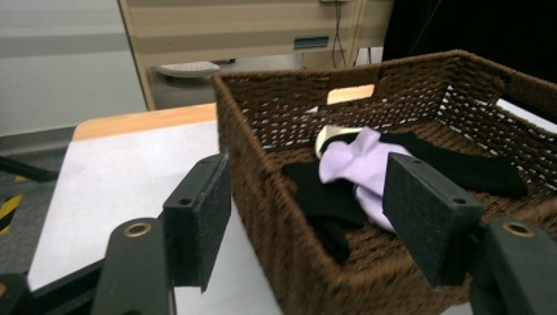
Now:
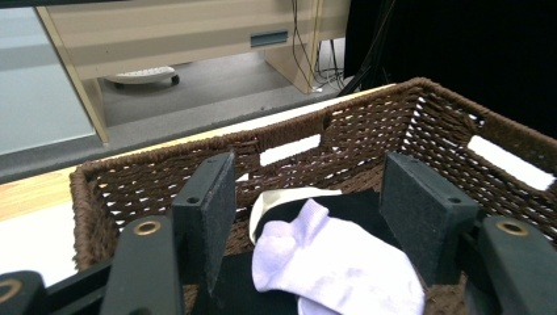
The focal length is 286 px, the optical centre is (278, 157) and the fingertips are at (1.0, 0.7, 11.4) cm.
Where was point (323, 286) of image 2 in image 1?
[375, 181]
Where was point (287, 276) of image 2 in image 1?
[348, 172]
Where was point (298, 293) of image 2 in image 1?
[357, 183]
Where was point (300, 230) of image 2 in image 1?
[357, 147]
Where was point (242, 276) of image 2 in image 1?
[311, 176]
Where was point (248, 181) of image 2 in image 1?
[317, 113]
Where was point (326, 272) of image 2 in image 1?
[377, 172]
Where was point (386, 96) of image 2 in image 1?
[429, 61]
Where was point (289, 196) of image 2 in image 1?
[346, 130]
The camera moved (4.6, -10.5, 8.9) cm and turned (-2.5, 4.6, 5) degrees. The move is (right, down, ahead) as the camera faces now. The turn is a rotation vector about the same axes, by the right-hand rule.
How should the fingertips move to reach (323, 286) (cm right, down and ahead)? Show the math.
Match in image 1: (375, 181)
Lens distortion: small
Without the rotation = (375, 181) rotated by (2.5, -4.6, -5) degrees = (351, 161)
Parallax in y = 161 - 286 = -125 px
Pixels from centre = 161 - 157 = 4 px
Depth = (focal length × move down - pixels from centre × move ahead) / parallax = (286 × (-10.5) - 4 × 8.9) / (-125) = (-3003 - 35.6) / (-125) = -3038.6 / (-125) = 24.3 cm
Right of the camera = (x - centre x) × depth / focal length = (323 - 278) × 24.3 / 286 = 3.8 cm
Down from the camera = (y - centre y) × depth / focal length = (286 - 157) × 24.3 / 286 = 11.0 cm
From the fingertips = (right, down, depth) - fingertips = (3.8, 11.0, 24.3) - (1.0, 0.7, 11.4) = (2.8, 10.3, 12.9) cm
Between the fingers? no
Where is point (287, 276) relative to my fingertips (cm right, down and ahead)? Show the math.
Match in image 1: (348, 172)
Lens distortion: small
Without the rotation = (348, 172) rotated by (2.5, -4.6, -5) degrees = (325, 154)
Parallax in y = 154 - 276 = -122 px
Pixels from centre = 154 - 157 = -3 px
Depth = (focal length × move down - pixels from centre × move ahead) / parallax = (286 × (-10.5) - (-3) × 8.9) / (-122) = (-3003 - (-26.7)) / (-122) = -2976.3 / (-122) = 24.4 cm
Right of the camera = (x - centre x) × depth / focal length = (287 - 278) × 24.4 / 286 = 0.8 cm
Down from the camera = (y - centre y) × depth / focal length = (276 - 157) × 24.4 / 286 = 10.2 cm
From the fingertips = (right, down, depth) - fingertips = (0.8, 10.2, 24.4) - (1.0, 0.7, 11.4) = (-0.2, 9.5, 13.0) cm
Between the fingers? no
